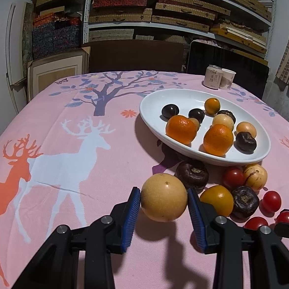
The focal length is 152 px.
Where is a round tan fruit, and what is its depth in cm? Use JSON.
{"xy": [164, 197], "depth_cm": 10.6}
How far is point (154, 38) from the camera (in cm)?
108.2
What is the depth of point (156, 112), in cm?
28.5
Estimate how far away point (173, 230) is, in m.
0.141
